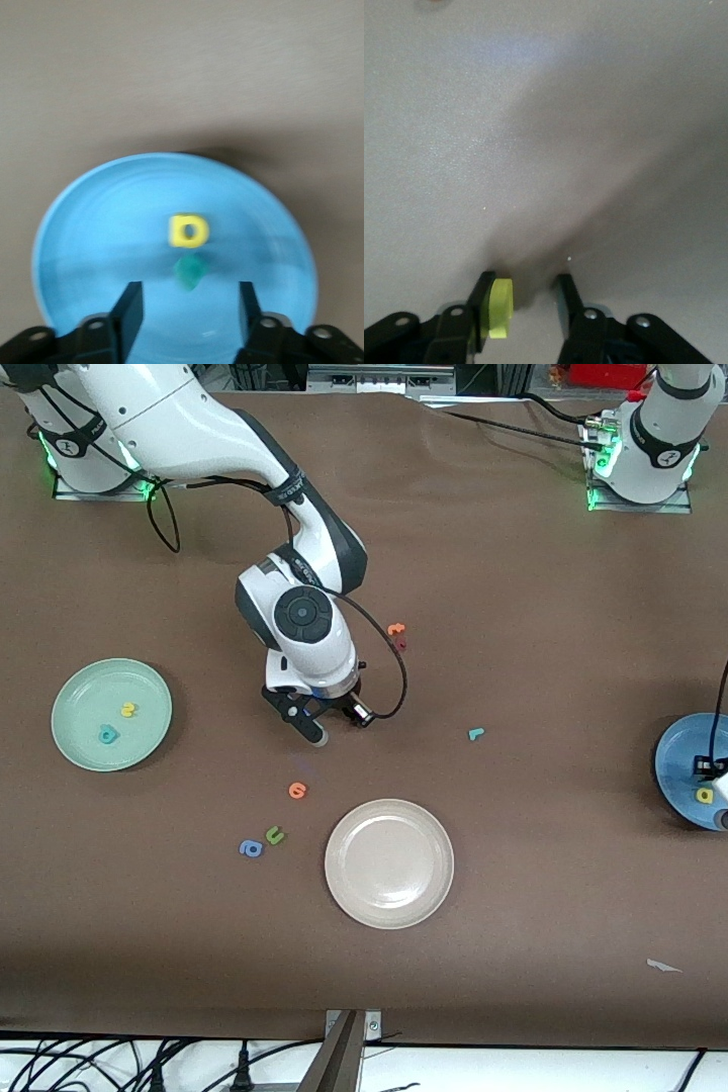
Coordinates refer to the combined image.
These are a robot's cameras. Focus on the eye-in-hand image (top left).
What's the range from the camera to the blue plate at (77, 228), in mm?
220
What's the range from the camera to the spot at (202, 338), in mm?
230
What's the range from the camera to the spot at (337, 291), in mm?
210
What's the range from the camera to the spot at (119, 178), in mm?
202
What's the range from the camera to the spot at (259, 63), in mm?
183
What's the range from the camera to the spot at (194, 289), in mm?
223
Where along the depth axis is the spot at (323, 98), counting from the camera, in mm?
181
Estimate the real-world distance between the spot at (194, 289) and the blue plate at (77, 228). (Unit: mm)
98
